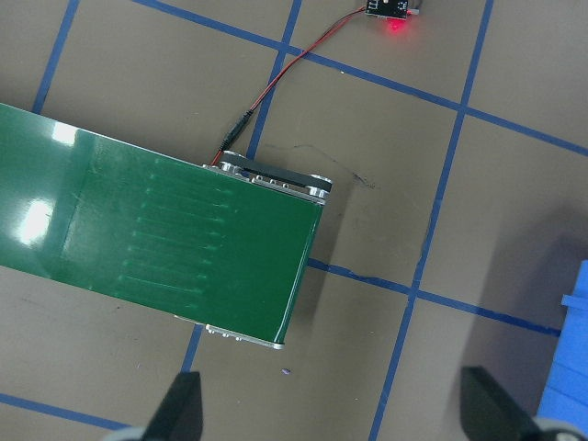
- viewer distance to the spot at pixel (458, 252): 533 mm
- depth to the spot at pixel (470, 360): 534 mm
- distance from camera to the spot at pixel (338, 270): 515 mm
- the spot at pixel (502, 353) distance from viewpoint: 539 mm
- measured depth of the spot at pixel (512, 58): 545 mm
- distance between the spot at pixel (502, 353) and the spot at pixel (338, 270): 238 mm
